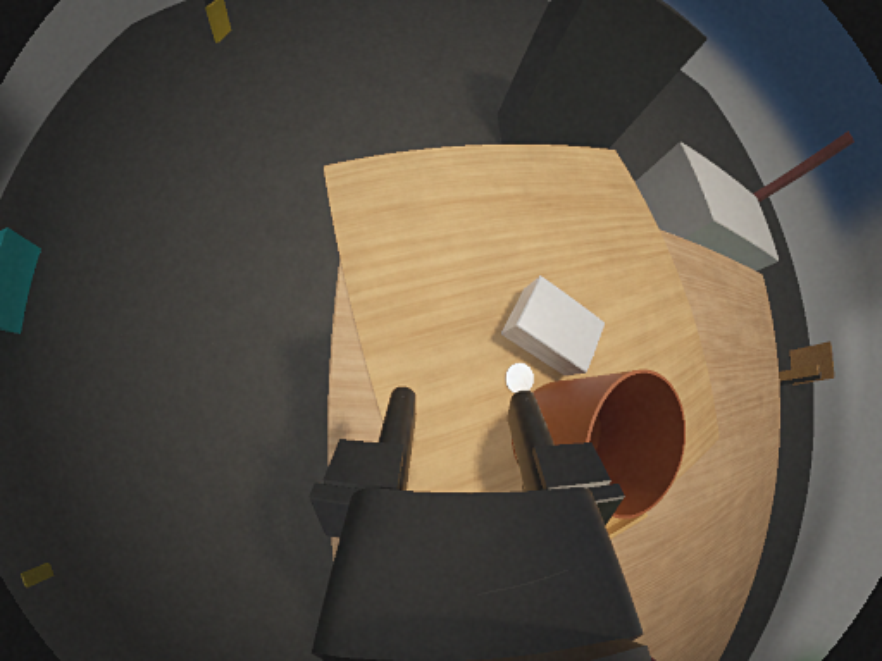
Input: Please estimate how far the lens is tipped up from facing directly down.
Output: 16°
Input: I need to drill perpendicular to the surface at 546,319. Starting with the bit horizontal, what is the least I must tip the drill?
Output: 90°
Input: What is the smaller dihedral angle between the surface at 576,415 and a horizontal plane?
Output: 90°
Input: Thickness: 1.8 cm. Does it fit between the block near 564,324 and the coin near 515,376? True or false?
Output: false
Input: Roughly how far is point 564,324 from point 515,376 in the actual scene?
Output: 5.8 cm
